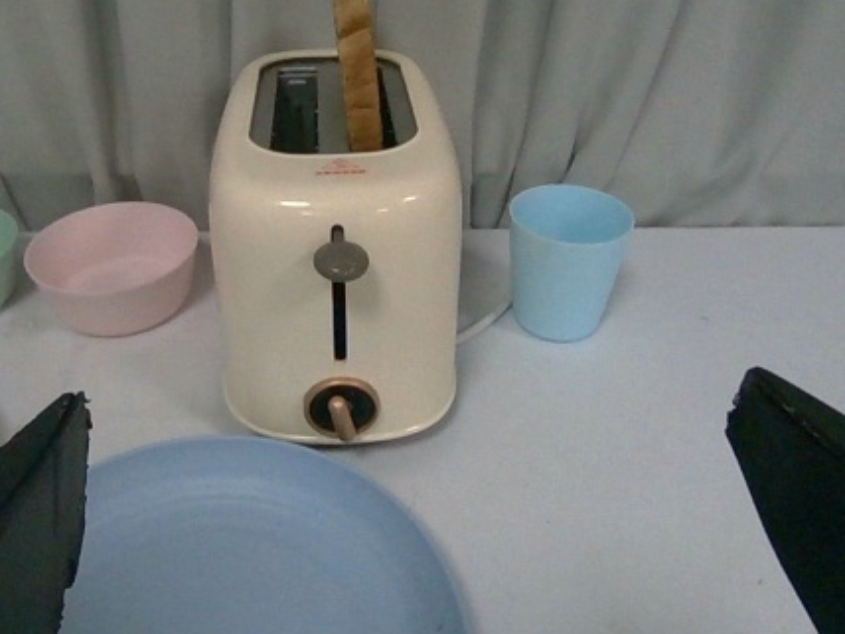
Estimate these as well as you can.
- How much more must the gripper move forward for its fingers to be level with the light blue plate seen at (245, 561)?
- 0.166 metres forward.
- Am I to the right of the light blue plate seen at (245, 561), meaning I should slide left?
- yes
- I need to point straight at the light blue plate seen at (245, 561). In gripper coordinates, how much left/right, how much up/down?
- 0.042 metres left / 0.259 metres down.
